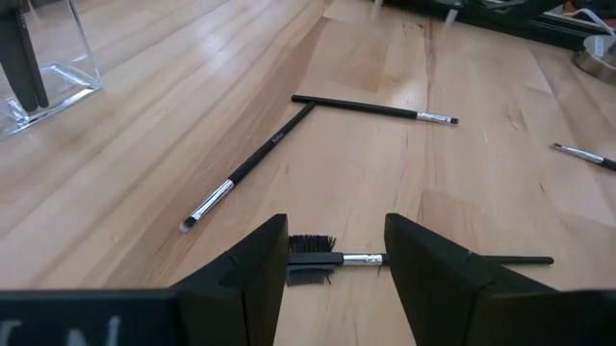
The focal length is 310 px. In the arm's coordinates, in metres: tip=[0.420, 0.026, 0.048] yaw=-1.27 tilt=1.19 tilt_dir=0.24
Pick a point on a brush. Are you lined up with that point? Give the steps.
Brush: pixel (347, 259)
Where the gripper would land, going straight down: (314, 301)
Error right in the picture: about 0.017 m
Error up in the picture: about 0.022 m
Picture right, in the arm's axes = (cos(yaw), sin(yaw)) = (cos(-1.27), sin(-1.27)) = (0.296, -0.955)
Picture up, in the arm's axes = (-sin(yaw), cos(yaw)) = (0.955, 0.296)
Move = error right * picture right + error up * picture up = 0.017 * (0.296, -0.955) + 0.022 * (0.955, 0.296) = (0.026, -0.010) m
Target = tip + move = (0.420, 0.026) + (0.026, -0.010) = (0.446, 0.016) m
Length of the move = sqrt(0.026^2 + (-0.010)^2) = 0.028 m
Lined up (within 0.02 m)? 0.028 >= 0.02, so no
